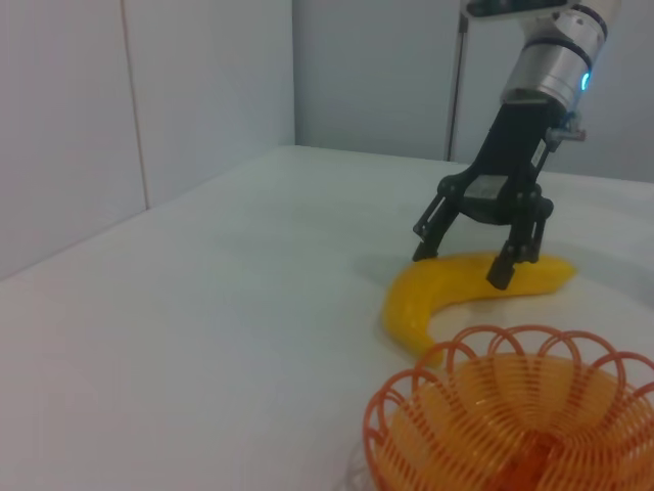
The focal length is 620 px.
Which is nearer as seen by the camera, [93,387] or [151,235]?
[93,387]

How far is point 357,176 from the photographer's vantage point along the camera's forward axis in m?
0.822

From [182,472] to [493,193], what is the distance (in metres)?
0.288

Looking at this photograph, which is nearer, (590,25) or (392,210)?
(590,25)

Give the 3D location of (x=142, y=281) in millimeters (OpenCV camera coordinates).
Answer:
(-151, 28, 530)

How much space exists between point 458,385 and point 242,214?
0.395 m

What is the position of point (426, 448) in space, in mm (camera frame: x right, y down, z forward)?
(53, 99, 310)

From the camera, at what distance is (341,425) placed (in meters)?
0.357

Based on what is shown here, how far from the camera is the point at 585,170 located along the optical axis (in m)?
0.855

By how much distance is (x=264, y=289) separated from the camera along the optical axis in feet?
1.689

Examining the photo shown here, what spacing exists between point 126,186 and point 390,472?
47.1cm

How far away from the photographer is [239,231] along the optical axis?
2.092 ft

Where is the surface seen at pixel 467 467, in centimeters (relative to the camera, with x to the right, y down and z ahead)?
(7.2, 10.8, 30.7)

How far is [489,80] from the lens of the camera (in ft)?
2.793

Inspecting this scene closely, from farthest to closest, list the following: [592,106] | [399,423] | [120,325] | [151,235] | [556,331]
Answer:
[592,106] → [151,235] → [120,325] → [556,331] → [399,423]

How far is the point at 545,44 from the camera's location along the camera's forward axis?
0.492 metres

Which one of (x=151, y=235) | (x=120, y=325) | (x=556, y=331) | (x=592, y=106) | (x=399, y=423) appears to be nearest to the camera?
(x=399, y=423)

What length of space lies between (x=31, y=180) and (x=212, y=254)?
16.6 cm

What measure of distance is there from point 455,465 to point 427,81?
2.225 ft

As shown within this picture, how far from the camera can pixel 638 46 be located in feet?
2.557

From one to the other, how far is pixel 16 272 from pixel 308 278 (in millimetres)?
254

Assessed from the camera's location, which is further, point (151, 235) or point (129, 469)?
point (151, 235)

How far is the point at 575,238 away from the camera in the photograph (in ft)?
2.014
